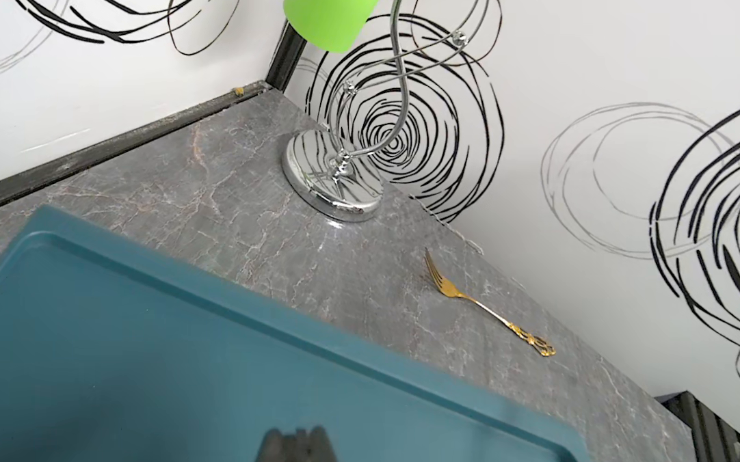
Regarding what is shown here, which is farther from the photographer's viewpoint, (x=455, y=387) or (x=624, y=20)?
(x=624, y=20)

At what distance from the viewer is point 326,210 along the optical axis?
56.3cm

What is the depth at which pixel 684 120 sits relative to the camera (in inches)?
23.35

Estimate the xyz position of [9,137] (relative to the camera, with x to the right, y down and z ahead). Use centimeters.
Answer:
(-32.4, -7.7, 35.9)

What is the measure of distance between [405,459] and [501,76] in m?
0.59

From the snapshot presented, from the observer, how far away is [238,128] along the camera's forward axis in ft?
1.90

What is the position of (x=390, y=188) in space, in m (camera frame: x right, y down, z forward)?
(0.024, -0.059, 0.680)

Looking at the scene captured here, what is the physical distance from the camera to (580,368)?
2.114 ft

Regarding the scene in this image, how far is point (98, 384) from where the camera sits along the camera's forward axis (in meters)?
0.11

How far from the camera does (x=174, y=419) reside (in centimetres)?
11.3

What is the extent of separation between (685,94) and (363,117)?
15.78 inches

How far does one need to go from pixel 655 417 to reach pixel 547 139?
349 mm

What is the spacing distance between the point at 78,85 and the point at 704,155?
696 mm

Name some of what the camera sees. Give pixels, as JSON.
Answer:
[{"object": "blue tray", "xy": [137, 342]}]

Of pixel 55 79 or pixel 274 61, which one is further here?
pixel 274 61

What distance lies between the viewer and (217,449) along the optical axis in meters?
0.12

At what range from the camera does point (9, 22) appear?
30.0 cm
